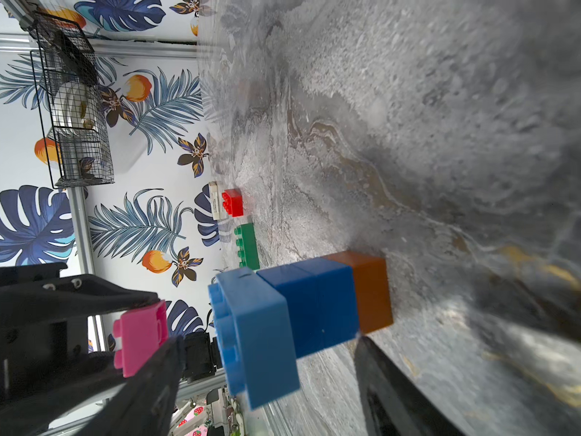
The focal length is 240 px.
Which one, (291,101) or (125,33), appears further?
(125,33)

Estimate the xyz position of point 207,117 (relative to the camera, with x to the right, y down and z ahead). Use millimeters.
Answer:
(-232, -258, 651)

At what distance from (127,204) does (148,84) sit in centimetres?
35.1

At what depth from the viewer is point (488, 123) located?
79 mm

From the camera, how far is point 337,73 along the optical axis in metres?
0.139

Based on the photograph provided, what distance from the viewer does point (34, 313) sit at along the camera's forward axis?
5.40 inches

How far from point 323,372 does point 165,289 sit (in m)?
0.708

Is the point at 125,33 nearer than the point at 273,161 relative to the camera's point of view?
No

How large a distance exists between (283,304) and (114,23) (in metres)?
0.865

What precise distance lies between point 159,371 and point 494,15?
139mm

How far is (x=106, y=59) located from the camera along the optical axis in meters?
0.666

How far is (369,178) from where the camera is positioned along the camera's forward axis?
0.128 meters

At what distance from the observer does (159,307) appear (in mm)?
165

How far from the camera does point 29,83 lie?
1.929ft

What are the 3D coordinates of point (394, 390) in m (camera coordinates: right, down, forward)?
(0.028, 0.044, 0.070)

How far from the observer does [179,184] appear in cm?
75.7

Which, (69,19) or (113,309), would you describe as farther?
(69,19)

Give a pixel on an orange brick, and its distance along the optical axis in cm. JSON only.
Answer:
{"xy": [371, 291], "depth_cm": 12.2}
